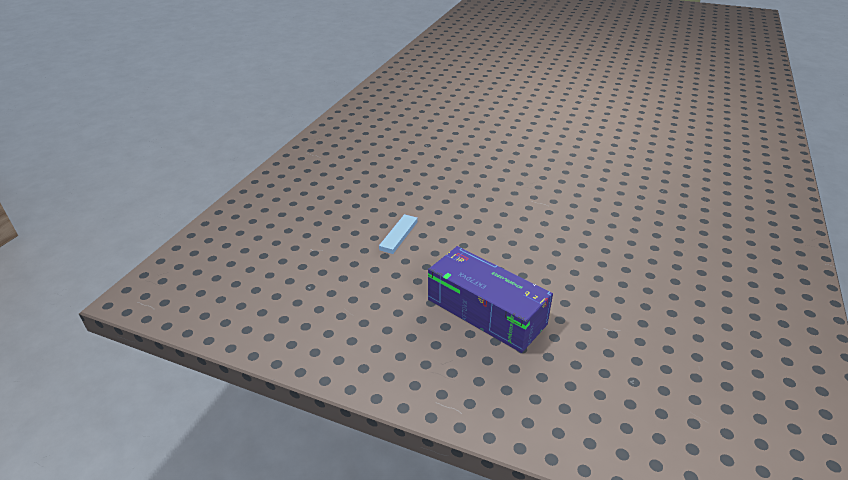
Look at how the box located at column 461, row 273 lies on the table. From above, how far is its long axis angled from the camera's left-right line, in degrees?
40
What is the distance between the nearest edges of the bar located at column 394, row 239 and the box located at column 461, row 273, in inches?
3.2
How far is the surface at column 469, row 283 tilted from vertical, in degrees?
89
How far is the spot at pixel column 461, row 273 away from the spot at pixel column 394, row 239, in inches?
5.3
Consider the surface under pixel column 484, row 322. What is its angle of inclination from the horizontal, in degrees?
90
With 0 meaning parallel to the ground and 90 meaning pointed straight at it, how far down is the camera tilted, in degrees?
38
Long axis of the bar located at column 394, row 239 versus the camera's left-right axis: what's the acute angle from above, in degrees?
66
